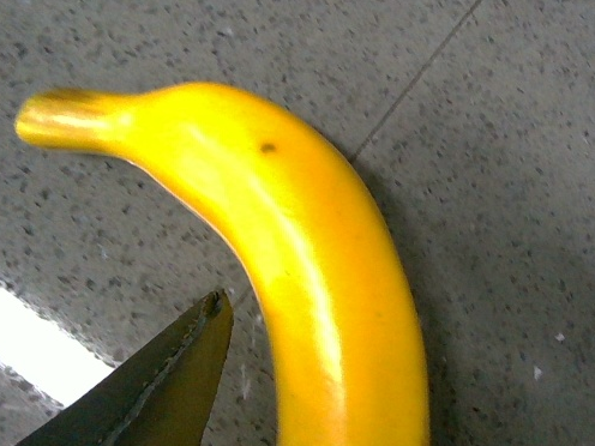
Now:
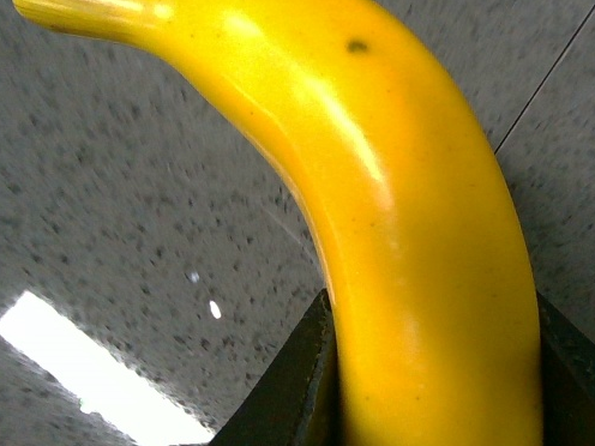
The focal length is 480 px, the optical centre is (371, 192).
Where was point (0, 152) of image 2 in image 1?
out of view
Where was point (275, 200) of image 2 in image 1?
hidden
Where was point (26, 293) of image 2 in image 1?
out of view
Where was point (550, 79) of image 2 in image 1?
[448, 44]
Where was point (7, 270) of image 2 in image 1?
out of view
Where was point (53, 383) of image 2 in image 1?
out of view
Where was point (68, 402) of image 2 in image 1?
out of view
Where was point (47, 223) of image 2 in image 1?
out of view
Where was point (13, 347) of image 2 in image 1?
out of view
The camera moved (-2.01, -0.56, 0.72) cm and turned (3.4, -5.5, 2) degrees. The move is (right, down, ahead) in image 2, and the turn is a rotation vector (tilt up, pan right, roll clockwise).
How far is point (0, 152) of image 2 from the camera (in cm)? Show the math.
Match in image 1: out of view, so can't triangulate
Depth by eye ≈ 15.2 cm
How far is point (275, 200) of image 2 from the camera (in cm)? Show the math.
Match in image 1: hidden, so can't triangulate
Depth by eye ≈ 15.3 cm
